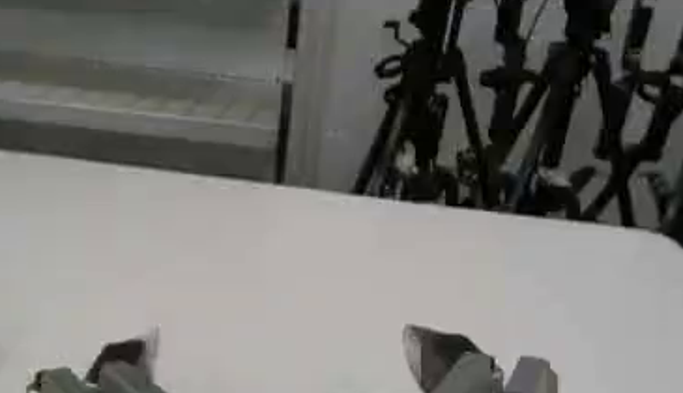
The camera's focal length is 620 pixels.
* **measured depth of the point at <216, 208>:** 0.56 m
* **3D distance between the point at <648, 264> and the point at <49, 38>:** 1.33 m
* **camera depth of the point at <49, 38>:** 1.39 m
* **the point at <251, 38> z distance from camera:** 1.39 m
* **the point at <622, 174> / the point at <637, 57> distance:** 0.23 m
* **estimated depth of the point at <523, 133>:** 1.25 m
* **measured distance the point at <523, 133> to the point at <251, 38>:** 0.62 m
